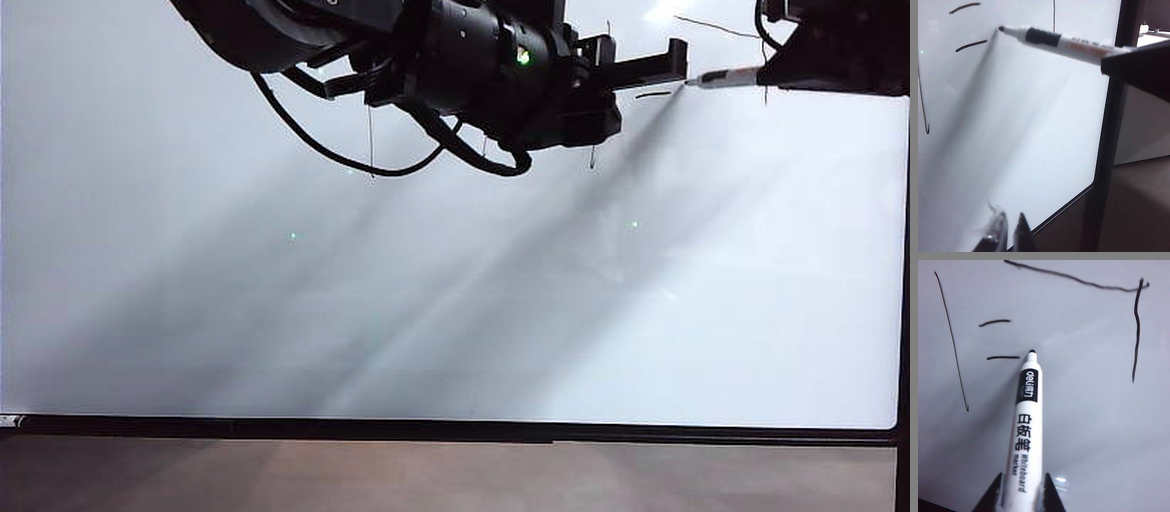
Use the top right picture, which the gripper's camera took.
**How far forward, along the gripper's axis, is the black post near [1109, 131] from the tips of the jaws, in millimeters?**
About 297mm, forward only.

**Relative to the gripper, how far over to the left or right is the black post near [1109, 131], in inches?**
Just about 5.4in to the right.

